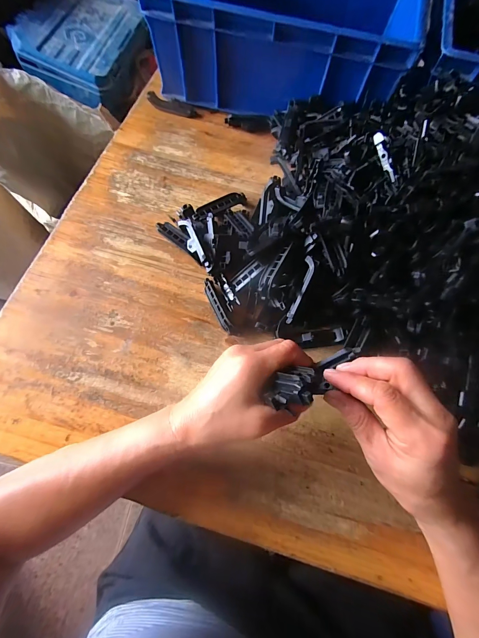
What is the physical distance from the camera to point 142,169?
0.413 metres

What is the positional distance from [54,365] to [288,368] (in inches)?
9.83

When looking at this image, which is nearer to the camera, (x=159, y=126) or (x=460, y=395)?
(x=460, y=395)

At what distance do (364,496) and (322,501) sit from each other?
0.131 feet

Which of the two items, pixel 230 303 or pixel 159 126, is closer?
pixel 230 303

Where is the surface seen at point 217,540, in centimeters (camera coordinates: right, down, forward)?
(-2.8, 29.1, 38.9)

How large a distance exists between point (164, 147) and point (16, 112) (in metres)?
0.489

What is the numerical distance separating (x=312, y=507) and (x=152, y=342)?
0.228 m

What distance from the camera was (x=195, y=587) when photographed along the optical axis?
1.186ft

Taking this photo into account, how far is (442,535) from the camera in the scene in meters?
0.204

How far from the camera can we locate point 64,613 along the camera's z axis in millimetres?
832

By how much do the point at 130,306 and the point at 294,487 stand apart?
0.840 feet

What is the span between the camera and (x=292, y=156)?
0.394 meters

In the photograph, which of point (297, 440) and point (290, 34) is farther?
point (290, 34)

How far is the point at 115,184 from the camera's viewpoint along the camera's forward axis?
0.400m

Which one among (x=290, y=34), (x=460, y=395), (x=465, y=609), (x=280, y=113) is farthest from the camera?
(x=280, y=113)

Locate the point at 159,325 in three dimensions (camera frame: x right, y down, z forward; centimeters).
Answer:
(-9.0, 0.8, 33.3)

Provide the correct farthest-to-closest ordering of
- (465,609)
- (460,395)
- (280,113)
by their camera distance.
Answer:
1. (280,113)
2. (460,395)
3. (465,609)

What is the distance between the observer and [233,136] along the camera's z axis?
17.42 inches

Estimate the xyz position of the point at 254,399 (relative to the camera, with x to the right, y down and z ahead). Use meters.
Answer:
(0.011, 0.060, 0.219)

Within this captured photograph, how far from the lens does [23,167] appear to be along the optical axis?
2.344 ft

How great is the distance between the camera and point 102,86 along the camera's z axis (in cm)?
93.1

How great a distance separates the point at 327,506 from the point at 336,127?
0.420 metres
